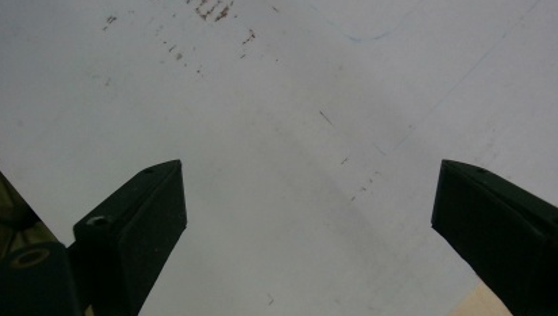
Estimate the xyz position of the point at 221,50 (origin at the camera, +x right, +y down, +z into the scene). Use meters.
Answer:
(-0.051, -0.095, 0.260)

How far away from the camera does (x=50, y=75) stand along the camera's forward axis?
267mm

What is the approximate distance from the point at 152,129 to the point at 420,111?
230 mm

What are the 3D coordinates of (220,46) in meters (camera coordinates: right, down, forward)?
(-0.052, -0.098, 0.260)

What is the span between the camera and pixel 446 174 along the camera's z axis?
8.9 centimetres

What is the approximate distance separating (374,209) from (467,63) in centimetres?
14.8

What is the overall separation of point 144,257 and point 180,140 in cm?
19.4

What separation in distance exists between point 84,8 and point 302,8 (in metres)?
0.201

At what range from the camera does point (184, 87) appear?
25.9 cm

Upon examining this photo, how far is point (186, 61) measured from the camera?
10.27 inches

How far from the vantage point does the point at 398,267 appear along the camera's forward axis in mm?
234

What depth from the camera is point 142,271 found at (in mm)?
71

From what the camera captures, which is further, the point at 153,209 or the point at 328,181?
the point at 328,181

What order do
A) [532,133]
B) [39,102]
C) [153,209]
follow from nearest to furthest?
[153,209]
[532,133]
[39,102]

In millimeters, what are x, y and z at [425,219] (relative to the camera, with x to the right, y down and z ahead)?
(119, 49, 236)

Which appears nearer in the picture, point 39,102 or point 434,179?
point 434,179

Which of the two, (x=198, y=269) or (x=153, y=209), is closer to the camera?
(x=153, y=209)

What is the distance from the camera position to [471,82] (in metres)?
0.244

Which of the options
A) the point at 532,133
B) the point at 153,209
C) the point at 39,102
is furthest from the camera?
the point at 39,102

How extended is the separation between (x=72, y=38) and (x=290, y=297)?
0.300 meters

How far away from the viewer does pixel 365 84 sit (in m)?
0.250

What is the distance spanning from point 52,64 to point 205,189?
0.184m

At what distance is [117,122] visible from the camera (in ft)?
0.851
